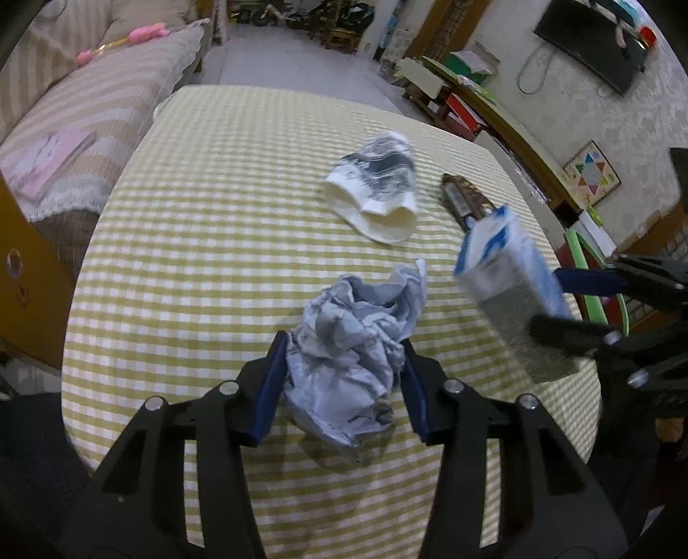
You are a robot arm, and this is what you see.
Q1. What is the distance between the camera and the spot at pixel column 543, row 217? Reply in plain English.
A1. The depth is 39.4 inches.

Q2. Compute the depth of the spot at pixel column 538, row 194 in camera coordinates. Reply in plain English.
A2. 39.5 inches, roughly.

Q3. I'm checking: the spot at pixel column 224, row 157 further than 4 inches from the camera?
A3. yes

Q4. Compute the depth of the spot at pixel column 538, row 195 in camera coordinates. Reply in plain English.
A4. Around 39.6 inches.

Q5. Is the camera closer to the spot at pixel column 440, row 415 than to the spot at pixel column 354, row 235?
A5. yes

